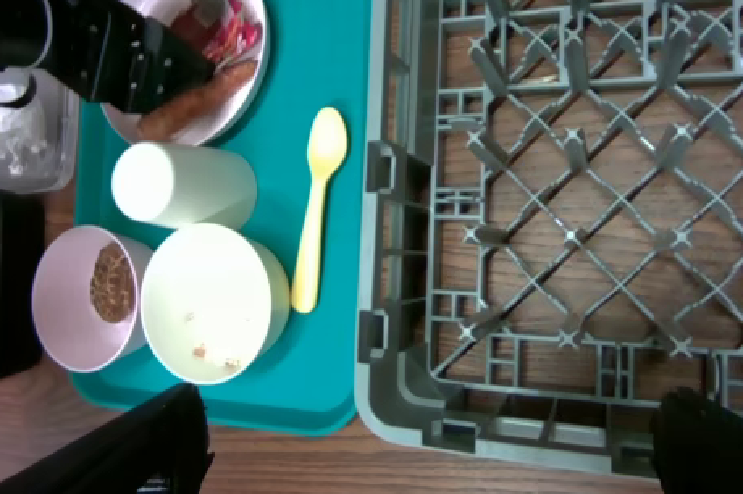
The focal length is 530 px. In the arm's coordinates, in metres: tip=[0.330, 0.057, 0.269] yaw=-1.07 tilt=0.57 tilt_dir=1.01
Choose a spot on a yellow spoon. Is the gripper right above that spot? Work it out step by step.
Yellow spoon: pixel (328, 138)
Where the gripper would land: (550, 301)
Offset right in the picture: about -0.168 m
Offset up in the picture: about 0.120 m
Picture right, in the arm's axes = (cos(yaw), sin(yaw)) = (cos(-1.07), sin(-1.07)) = (0.480, -0.877)
Picture up, in the arm's axes = (-sin(yaw), cos(yaw)) = (0.877, 0.480)
Move = offset right * picture right + offset up * picture up = -0.168 * (0.480, -0.877) + 0.120 * (0.877, 0.480) = (0.025, 0.205) m
Target = tip + move = (0.330, 0.057) + (0.025, 0.205) = (0.355, 0.262) m
Length of the move = sqrt(0.025^2 + 0.205^2) = 0.207 m
Lined up (within 0.02 m)? 0.207 >= 0.02, so no
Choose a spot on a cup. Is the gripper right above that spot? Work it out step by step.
Cup: pixel (181, 184)
Where the gripper would land: (550, 301)
Offset right in the picture: about -0.246 m
Offset up in the picture: about 0.078 m
Picture right, in the arm's axes = (cos(yaw), sin(yaw)) = (cos(-1.07), sin(-1.07)) = (0.480, -0.877)
Picture up, in the arm's axes = (-sin(yaw), cos(yaw)) = (0.877, 0.480)
Move = offset right * picture right + offset up * picture up = -0.246 * (0.480, -0.877) + 0.078 * (0.877, 0.480) = (-0.050, 0.253) m
Target = tip + move = (0.330, 0.057) + (-0.050, 0.253) = (0.280, 0.310) m
Length of the move = sqrt((-0.050)^2 + 0.253^2) = 0.258 m
Lined up (within 0.02 m)? 0.258 >= 0.02, so no
